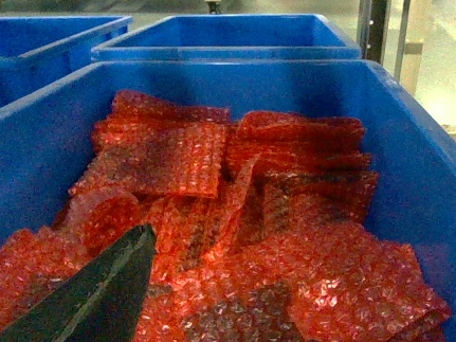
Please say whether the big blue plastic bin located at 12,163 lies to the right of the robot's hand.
no
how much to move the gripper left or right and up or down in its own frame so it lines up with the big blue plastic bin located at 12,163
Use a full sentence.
Move the gripper 9.0 in to the left and 4.5 in down.
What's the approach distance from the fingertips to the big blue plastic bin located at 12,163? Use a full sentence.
Along the gripper's pointing direction, the big blue plastic bin located at 12,163 lies ahead of the fingertips by 7.9 in.
